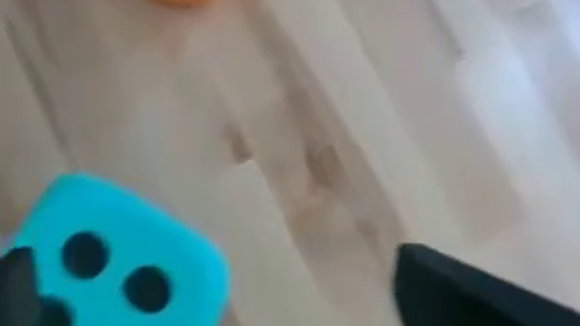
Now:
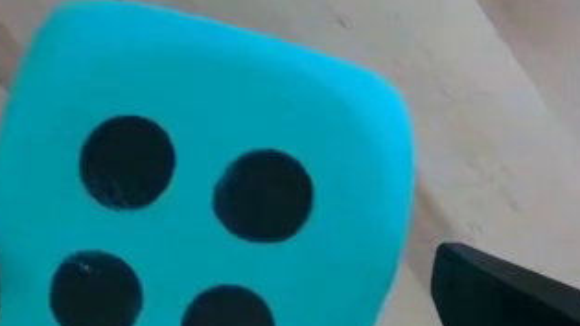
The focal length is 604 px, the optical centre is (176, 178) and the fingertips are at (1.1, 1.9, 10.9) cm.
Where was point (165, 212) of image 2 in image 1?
[97, 285]
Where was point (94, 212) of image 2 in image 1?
[62, 276]
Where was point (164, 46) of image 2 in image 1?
[117, 204]
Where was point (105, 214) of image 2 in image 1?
[67, 279]
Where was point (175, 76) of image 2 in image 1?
[119, 219]
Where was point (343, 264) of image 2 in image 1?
out of view
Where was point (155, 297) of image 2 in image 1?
out of view
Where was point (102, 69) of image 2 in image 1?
[84, 207]
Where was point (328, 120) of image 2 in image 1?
[186, 257]
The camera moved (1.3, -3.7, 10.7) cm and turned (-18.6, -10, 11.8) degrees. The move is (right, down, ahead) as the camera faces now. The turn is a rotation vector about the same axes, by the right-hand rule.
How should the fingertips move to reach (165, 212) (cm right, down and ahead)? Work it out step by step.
Match in image 1: (97, 285)
Lens distortion: small
Without the rotation = (97, 285) rotated by (18.6, 10, -11.8) degrees = (206, 91)
Shift in y = 91 − 212 = -121 px
Pixels from centre = 91 − 178 = -87 px
Depth = (focal length × move down − pixels from centre × move ahead) / shift = (604 × (-3.7) − (-87) × 10.7) / (-121) = (-2234.8 − (-930.9)) / (-121) = -1303.9 / (-121) = 10.8 cm
Right of the camera = (x − centre x) × depth / focal length = (165 − 176) × 10.8 / 604 = -0.2 cm
Down from the camera = (y − centre y) × depth / focal length = (212 − 178) × 10.8 / 604 = 0.6 cm
Offset = (right, down, depth) − fingertips = (-0.2, 0.6, 10.8) − (1.1, 1.9, 10.9) = (-1.3, -1.3, -0.1) cm
Between the fingers? maybe
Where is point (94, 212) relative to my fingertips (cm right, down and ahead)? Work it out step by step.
Match in image 1: (62, 276)
Lens distortion: small
Without the rotation = (62, 276) rotated by (18.6, 10, -11.8) degrees = (171, 89)
Shift in y = 89 − 212 = -123 px
Pixels from centre = 89 − 178 = -89 px
Depth = (focal length × move down − pixels from centre × move ahead) / shift = (604 × (-3.7) − (-89) × 10.7) / (-123) = (-2234.8 − (-952.3)) / (-123) = -1282.5 / (-123) = 10.4 cm
Right of the camera = (x − centre x) × depth / focal length = (94 − 176) × 10.4 / 604 = -1.4 cm
Down from the camera = (y − centre y) × depth / focal length = (212 − 178) × 10.4 / 604 = 0.6 cm
Offset = (right, down, depth) − fingertips = (-1.4, 0.6, 10.4) − (1.1, 1.9, 10.9) = (-2.5, -1.3, -0.5) cm
Between the fingers? maybe
